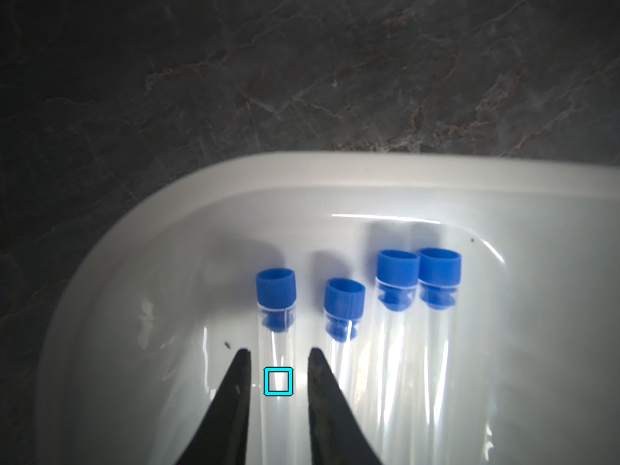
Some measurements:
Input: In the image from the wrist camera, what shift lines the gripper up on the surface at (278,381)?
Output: 0.1 cm to the right; 2.8 cm down
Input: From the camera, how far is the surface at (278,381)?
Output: 11.9 cm
